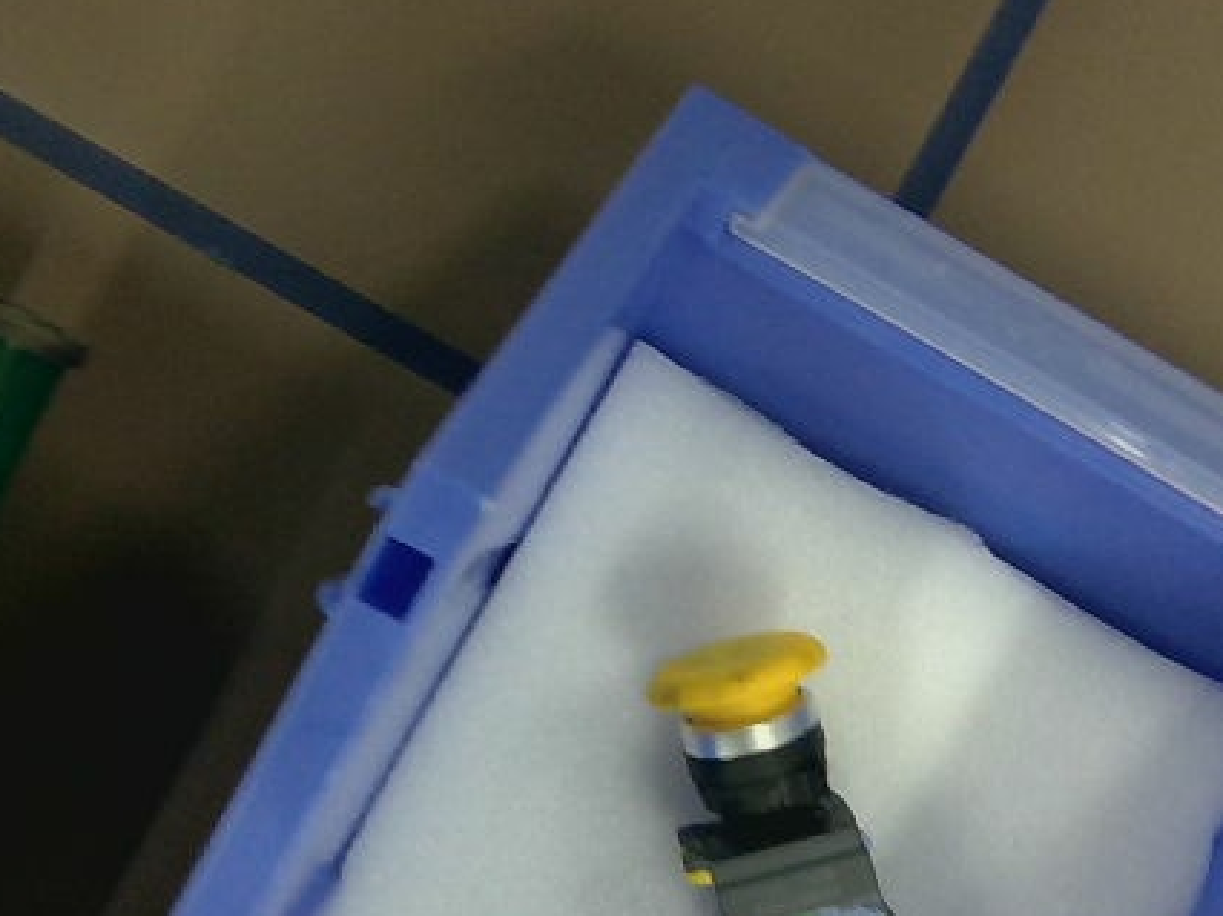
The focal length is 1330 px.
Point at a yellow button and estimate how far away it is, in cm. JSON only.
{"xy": [733, 684], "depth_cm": 28.7}
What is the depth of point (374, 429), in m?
0.319
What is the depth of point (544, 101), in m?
0.316
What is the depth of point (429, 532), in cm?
19.6
